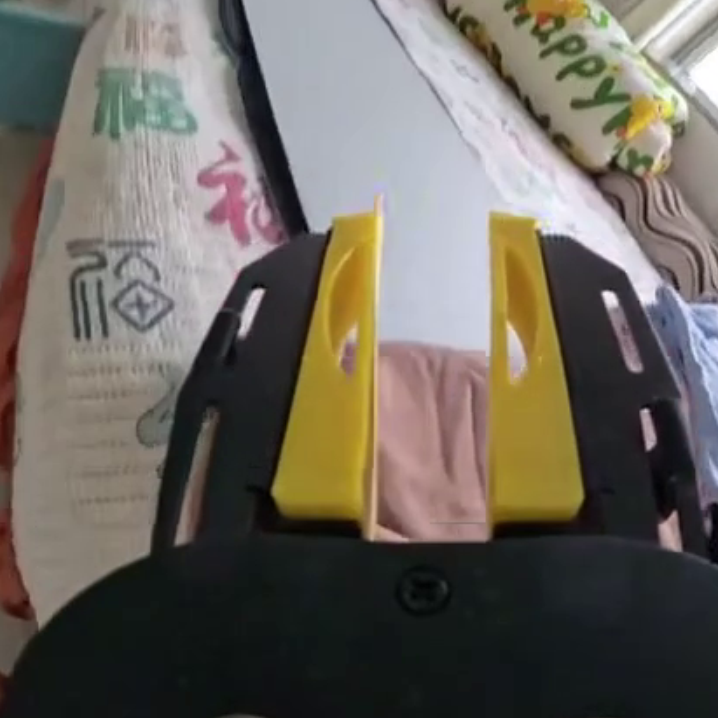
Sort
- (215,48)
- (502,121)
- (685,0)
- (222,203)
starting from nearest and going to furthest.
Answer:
(222,203) < (215,48) < (502,121) < (685,0)

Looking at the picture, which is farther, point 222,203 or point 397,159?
point 397,159

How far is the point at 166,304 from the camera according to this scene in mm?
348

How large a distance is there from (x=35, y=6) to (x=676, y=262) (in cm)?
217.4

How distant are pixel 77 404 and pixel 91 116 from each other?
289mm

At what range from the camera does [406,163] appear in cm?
67.9

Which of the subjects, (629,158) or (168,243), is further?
(629,158)

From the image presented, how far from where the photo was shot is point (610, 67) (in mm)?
1531

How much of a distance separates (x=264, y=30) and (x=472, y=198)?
0.44 m

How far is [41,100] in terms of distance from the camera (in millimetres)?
824

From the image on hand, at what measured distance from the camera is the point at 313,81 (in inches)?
25.02

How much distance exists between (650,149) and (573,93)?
40.8cm

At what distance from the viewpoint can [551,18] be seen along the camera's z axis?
1.60 meters

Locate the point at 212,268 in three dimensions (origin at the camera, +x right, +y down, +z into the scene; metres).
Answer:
(-0.120, -0.069, 0.390)

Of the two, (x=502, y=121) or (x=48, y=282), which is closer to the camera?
(x=48, y=282)

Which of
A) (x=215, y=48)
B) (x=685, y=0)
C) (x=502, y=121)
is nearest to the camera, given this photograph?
(x=215, y=48)

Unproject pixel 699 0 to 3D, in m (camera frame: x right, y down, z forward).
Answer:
(1.800, -1.783, 1.670)

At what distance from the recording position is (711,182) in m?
1.82

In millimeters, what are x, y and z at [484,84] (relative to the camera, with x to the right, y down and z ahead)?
(434, -951, 1493)

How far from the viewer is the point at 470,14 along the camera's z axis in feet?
5.79

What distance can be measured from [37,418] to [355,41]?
2.960ft

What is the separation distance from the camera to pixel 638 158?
1668 millimetres

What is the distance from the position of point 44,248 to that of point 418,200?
0.46 meters
